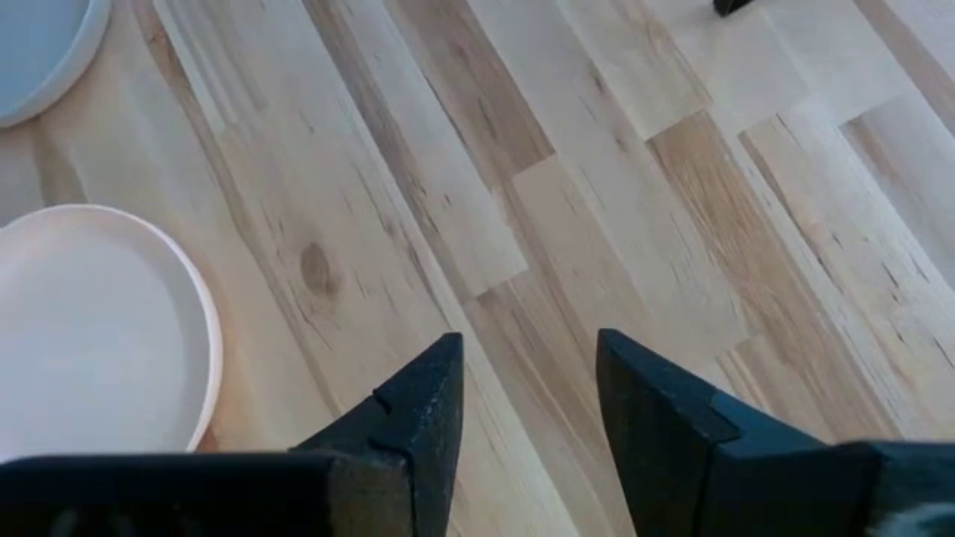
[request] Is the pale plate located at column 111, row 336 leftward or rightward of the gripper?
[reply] That's left.
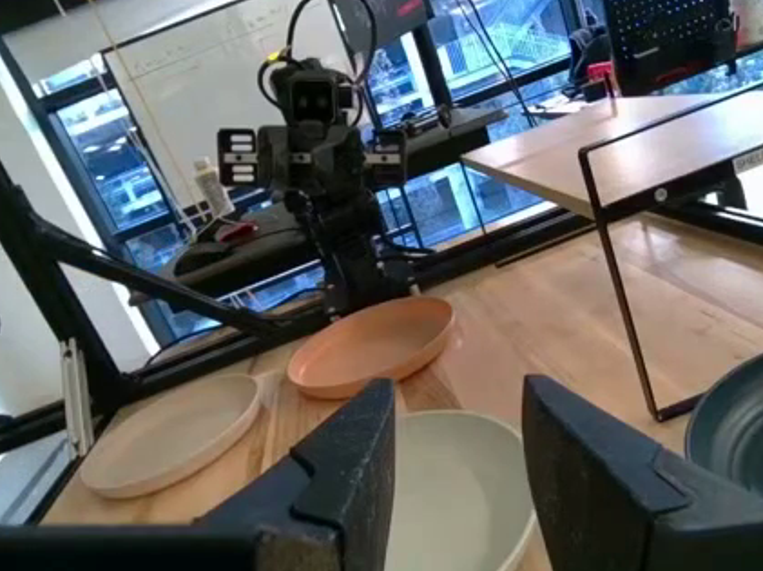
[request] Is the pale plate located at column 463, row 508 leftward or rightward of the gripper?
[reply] That's right.
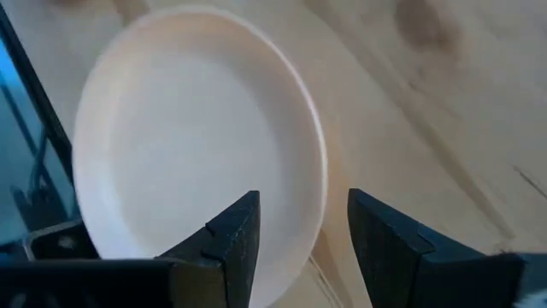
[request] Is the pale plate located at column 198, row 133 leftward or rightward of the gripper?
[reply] That's left.
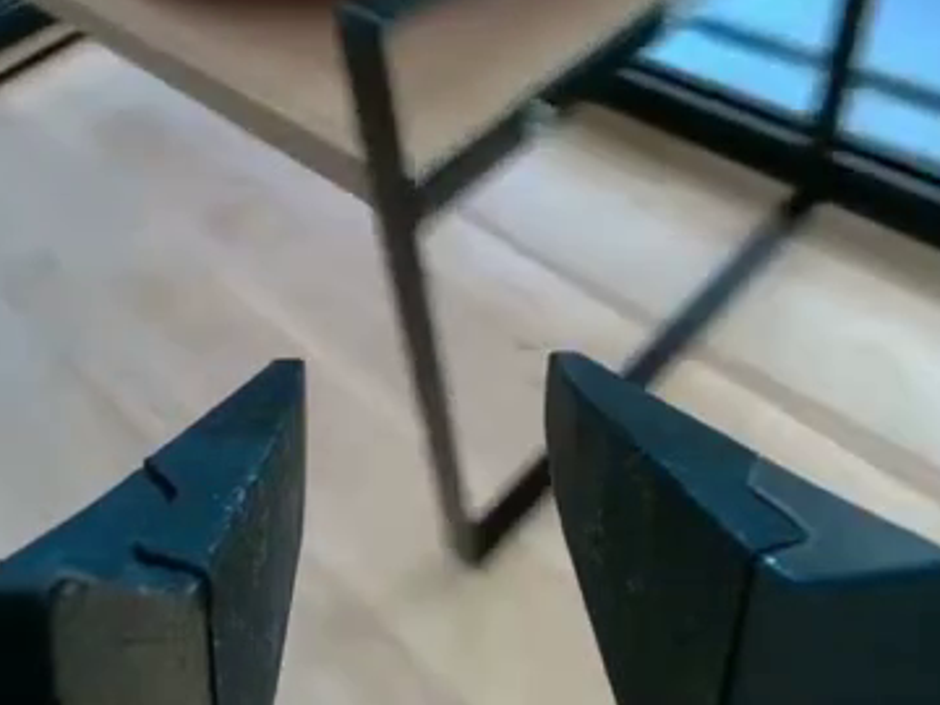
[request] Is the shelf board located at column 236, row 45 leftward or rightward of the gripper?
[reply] That's left.
